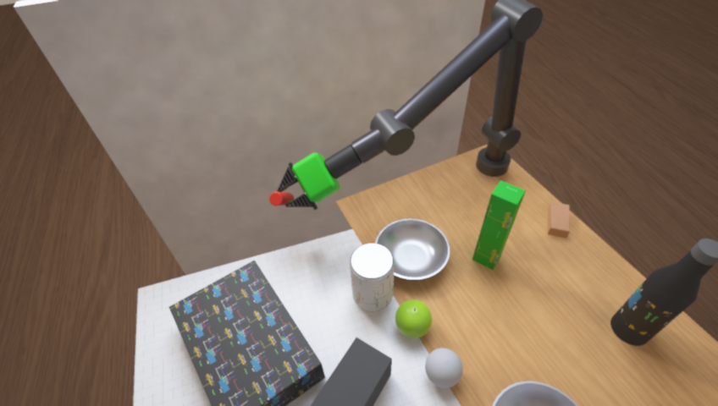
How far from point <424, 326> is point <652, 261>? Answer in mm.
1539 mm
Need depth of the cylinder at <280, 198> from the camera. Answer in mm.
711 mm
What's the length of the vector from the cylinder at <280, 198> to the box at <245, 342>? Answer in mm.
238 mm
I want to know how far point <266, 123> is from the camera. Answer in mm.
911 mm
